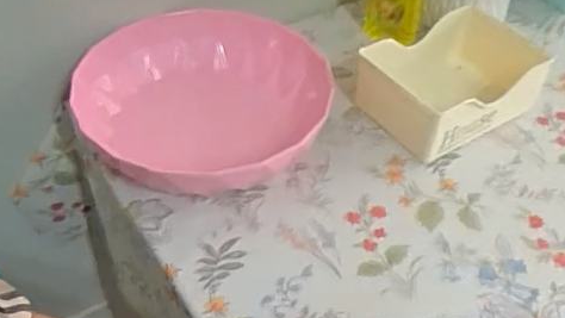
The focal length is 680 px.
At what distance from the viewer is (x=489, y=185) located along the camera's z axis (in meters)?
0.63

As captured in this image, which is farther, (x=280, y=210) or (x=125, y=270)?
(x=125, y=270)

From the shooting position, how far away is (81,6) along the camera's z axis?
0.86 m

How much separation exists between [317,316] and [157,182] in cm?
17.7

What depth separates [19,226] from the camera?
778 mm

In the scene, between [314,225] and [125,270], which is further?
[125,270]

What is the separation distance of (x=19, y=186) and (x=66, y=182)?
1.96 inches

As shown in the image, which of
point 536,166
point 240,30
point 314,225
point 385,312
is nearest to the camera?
point 385,312

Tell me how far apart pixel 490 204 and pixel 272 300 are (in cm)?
22.1

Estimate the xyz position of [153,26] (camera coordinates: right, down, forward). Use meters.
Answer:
(-0.137, -0.141, 0.714)

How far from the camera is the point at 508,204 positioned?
2.009 ft

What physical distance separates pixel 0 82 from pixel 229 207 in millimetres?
283

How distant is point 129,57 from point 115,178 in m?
0.15

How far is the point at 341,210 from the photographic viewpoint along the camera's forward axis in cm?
60.1

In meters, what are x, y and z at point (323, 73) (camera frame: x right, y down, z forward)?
(0.043, -0.090, 0.710)

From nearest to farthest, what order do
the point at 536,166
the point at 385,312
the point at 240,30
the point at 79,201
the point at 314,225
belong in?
the point at 385,312 → the point at 314,225 → the point at 536,166 → the point at 240,30 → the point at 79,201

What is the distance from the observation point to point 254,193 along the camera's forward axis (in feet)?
1.99

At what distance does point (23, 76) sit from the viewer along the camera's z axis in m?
0.69

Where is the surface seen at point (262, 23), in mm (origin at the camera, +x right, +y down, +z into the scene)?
(-21, -143, 710)

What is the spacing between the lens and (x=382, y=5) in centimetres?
76.0

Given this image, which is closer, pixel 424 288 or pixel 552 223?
pixel 424 288

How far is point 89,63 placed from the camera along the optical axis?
63.4cm

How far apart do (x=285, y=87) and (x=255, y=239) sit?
0.684 ft
